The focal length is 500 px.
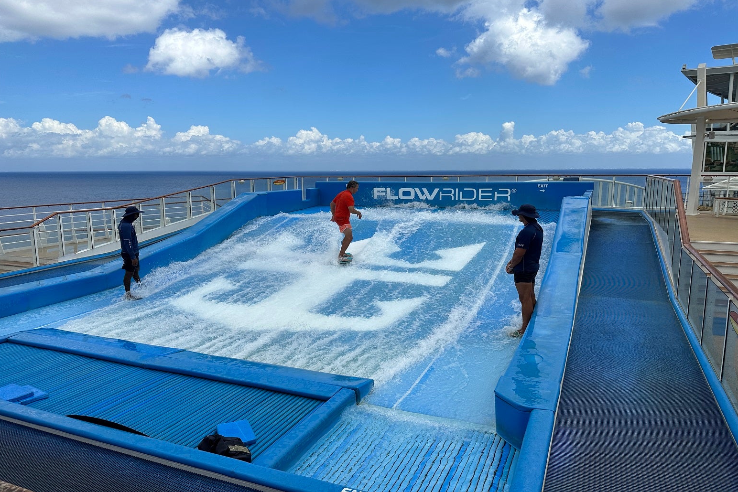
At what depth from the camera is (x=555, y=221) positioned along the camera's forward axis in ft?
42.8

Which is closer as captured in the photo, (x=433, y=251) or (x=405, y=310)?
(x=405, y=310)

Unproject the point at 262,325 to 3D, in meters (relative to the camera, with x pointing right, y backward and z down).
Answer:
(-1.57, -7.30, 1.17)

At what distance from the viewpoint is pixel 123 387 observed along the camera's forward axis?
4.98 m

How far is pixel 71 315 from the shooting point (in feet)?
26.3

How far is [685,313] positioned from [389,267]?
5.21 m

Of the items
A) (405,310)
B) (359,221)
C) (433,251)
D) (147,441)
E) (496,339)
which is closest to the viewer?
(147,441)

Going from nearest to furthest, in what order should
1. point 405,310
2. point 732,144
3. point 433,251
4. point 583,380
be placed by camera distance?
1. point 583,380
2. point 405,310
3. point 433,251
4. point 732,144

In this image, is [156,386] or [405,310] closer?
[156,386]

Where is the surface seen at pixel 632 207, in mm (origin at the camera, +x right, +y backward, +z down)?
(7535, -14301, -1100)

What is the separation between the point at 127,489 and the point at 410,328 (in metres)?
4.48

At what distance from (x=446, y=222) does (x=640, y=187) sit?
18.8ft

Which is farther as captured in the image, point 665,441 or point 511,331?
point 511,331

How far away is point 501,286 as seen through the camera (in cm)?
870

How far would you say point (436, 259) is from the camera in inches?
409

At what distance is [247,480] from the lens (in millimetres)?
3042

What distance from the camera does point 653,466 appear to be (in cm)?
342

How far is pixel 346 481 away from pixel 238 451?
0.78 metres

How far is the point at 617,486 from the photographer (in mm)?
3204

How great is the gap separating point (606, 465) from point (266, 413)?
271 cm

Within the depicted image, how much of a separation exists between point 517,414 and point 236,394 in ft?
8.55

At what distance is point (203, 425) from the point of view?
4150 mm

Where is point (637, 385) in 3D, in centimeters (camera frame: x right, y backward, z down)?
(252, -467, 131)
